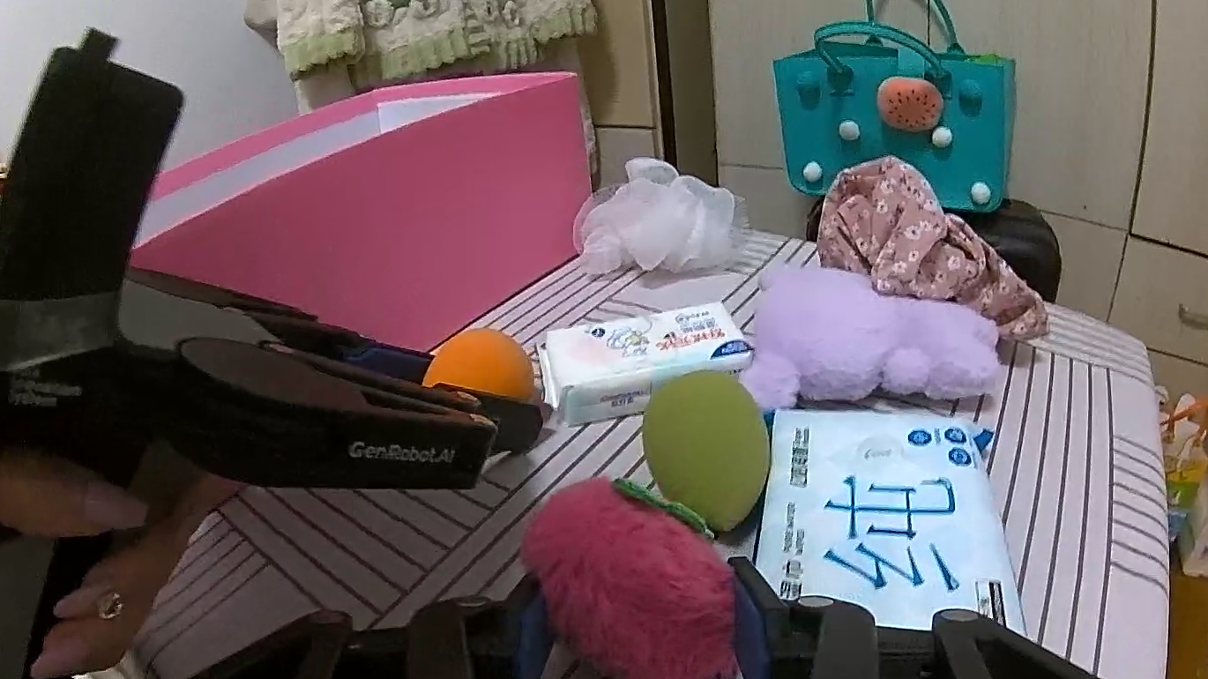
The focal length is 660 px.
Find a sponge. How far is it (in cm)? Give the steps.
Position in the image: (704, 432)
Edges: (683, 375), (733, 527)
Apparent size = √((733 - 683)² + (527 - 375)²) = 160 px
True size ≈ 5.0 cm
Depth = focal length × true size / apparent size = 660 × 5.0 / 160 = 20.6 cm
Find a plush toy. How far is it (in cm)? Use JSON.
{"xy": [827, 337], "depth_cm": 23.3}
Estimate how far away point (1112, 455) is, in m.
0.207
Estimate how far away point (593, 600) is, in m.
0.132
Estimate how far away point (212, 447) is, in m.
0.102
